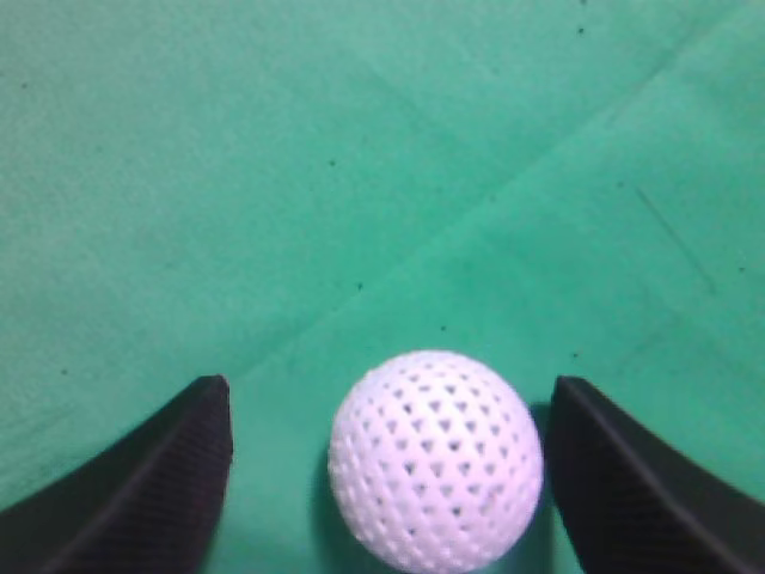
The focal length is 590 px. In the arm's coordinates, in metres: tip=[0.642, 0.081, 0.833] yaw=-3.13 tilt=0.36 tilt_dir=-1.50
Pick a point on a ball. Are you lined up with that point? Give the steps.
Ball: at (435, 457)
Spot straight below the gripper: (393, 422)
Error right in the image: about 0.007 m
Error up in the image: about 0.001 m
Image right, in the arm's axes = (cos(yaw), sin(yaw)) = (cos(-3.13), sin(-3.13)) = (-1.000, -0.012)
Image up, in the arm's axes = (-sin(yaw), cos(yaw)) = (0.012, -1.000)
Move = error right * image right + error up * image up = 0.007 * (-1.000, -0.012) + 0.001 * (0.012, -1.000) = (-0.007, -0.001) m
New position = tip + move = (0.642, 0.081) + (-0.007, -0.001) = (0.635, 0.080) m
Length of the move = sqrt((-0.007)^2 + (-0.001)^2) = 0.007 m
Lined up (within 0.02 m)? 0.007 < 0.02, so yes
